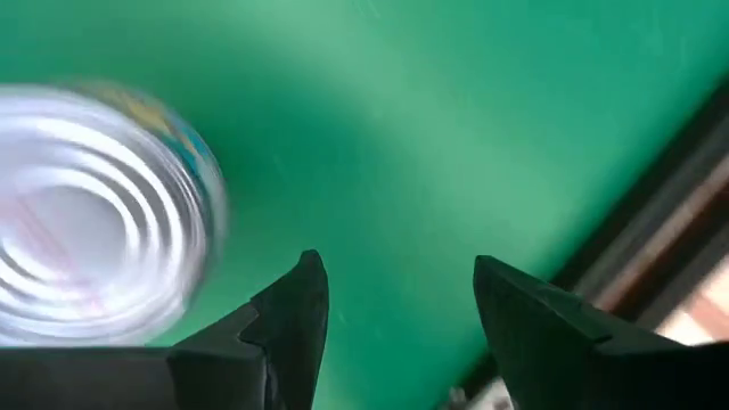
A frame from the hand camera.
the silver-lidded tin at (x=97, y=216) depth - 98 mm
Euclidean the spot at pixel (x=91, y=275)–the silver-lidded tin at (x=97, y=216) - 17 mm
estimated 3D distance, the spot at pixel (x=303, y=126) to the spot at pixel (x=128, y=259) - 73 mm
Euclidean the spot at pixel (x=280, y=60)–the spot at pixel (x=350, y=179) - 52 mm
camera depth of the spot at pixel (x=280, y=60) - 132 mm
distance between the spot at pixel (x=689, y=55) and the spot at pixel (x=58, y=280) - 268 mm
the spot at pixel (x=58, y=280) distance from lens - 100 mm
